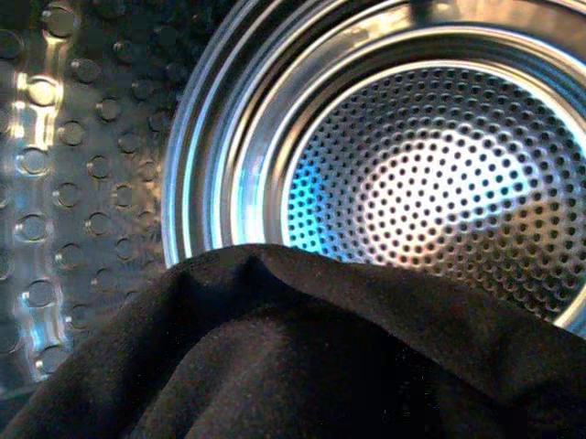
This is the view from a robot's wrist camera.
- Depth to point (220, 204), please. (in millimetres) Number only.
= 436
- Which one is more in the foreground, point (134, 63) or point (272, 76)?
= point (134, 63)
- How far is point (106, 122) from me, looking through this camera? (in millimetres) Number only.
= 356
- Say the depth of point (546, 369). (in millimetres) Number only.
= 67
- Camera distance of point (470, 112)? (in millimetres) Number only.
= 374
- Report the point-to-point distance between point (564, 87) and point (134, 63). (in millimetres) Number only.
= 392
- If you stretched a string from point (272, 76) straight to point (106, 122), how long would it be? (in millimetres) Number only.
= 180
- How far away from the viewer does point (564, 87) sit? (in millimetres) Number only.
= 317
